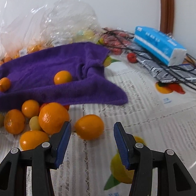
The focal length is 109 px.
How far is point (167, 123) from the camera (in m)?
0.13
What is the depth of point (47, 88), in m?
0.16
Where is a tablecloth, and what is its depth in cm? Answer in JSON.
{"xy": [161, 118], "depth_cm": 14.3}
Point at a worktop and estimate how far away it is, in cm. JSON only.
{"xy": [152, 110], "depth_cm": 15.5}
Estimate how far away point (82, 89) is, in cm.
16.3
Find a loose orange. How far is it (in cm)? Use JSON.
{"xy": [89, 127], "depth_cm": 12.1}
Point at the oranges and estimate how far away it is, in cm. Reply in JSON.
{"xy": [52, 118], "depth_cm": 12.6}
